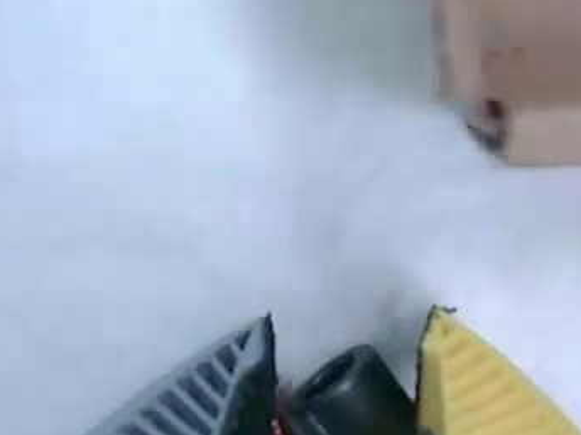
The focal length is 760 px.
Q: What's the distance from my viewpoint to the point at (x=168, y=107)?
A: approx. 5.4 inches
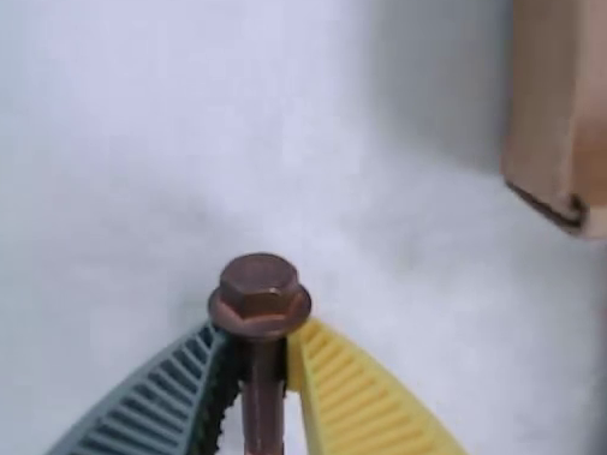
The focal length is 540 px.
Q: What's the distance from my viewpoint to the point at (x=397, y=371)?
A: approx. 6.7 inches
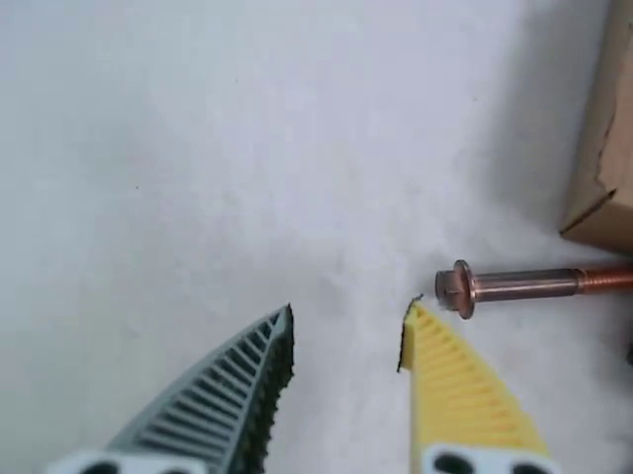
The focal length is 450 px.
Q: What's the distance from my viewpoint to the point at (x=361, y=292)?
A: approx. 7.4 inches
